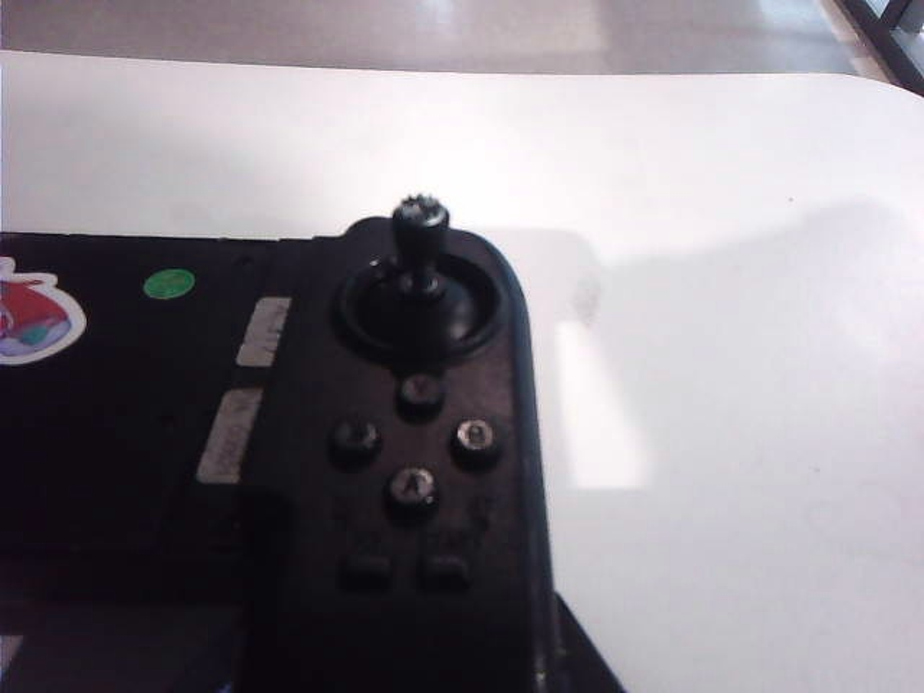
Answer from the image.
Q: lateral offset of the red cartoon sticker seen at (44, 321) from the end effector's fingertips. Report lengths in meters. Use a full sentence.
The arm's lateral step to align the jaws with the red cartoon sticker seen at (44, 321) is 0.070 meters left.

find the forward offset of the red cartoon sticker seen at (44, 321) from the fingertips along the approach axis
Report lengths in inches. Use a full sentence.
The fingertips would come level with the red cartoon sticker seen at (44, 321) after a forward move of 1.6 inches.

